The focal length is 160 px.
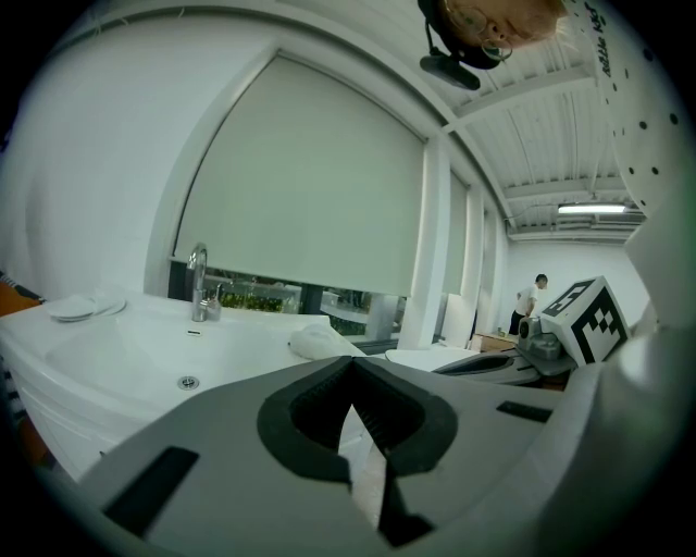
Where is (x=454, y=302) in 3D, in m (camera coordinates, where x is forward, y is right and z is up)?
(1.917, 1.362, -0.337)

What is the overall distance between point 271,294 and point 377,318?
989mm

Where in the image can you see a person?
[534, 300]

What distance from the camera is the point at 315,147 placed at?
2.632 ft

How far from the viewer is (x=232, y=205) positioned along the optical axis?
2.088 feet

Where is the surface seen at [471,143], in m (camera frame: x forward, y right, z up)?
(1.256, 1.353, 1.496)

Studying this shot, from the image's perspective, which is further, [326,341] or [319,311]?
[319,311]

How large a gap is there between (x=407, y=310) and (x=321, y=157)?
50.21 inches

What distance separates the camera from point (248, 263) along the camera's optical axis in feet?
2.31

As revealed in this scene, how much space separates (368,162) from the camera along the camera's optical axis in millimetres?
996

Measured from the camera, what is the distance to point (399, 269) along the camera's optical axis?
4.010ft

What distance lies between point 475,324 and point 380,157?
266.8cm

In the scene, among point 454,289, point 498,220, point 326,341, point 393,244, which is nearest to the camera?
point 326,341

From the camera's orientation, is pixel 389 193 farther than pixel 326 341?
Yes

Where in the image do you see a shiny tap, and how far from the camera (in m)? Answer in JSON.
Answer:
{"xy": [197, 280], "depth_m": 0.416}

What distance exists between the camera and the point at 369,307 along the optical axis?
1672mm

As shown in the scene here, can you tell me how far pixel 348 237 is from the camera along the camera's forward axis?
971mm

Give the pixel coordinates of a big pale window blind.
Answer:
(305, 185)

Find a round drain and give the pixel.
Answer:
(188, 381)

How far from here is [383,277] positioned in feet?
3.74

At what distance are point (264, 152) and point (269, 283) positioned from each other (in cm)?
88.3
